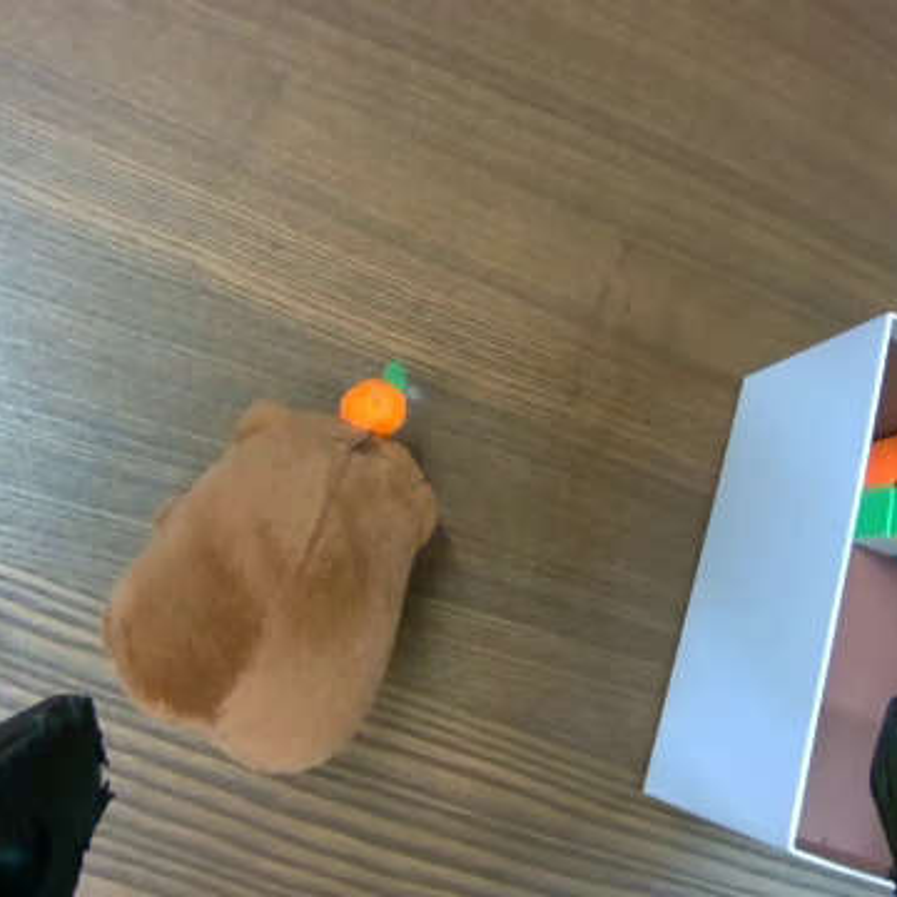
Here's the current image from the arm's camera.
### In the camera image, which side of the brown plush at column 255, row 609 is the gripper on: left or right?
right

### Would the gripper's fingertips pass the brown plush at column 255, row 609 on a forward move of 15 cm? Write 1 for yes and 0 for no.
1

